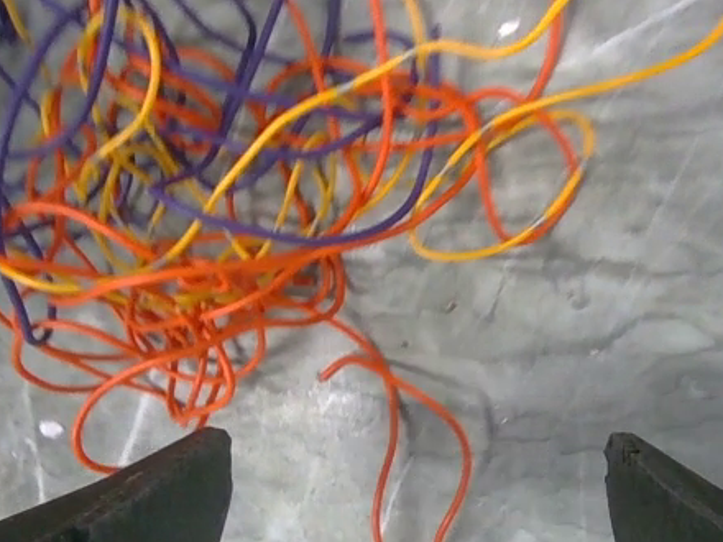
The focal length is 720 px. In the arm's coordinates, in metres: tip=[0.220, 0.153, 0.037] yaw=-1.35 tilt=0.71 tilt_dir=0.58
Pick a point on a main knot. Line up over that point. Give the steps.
Main knot: pixel (193, 211)
Where the gripper would land: (453, 407)
Offset right in the picture ≈ -0.061 m
Offset up in the picture ≈ 0.048 m
Picture right, in the arm's axes = (cos(yaw), sin(yaw)) = (cos(-1.35), sin(-1.35)) = (0.219, -0.976)
Picture up, in the arm's axes = (-sin(yaw), cos(yaw)) = (0.976, 0.219)
Move = offset right × picture right + offset up × picture up = -0.061 × (0.219, -0.976) + 0.048 × (0.976, 0.219) = (0.033, 0.070) m
Goal = tip + move = (0.220, 0.153) + (0.033, 0.070) = (0.253, 0.223) m
Distance to move = √(0.033² + 0.070²) = 0.077 m
Lined up already (within 0.02 m)? 0.077 ≥ 0.02, so no
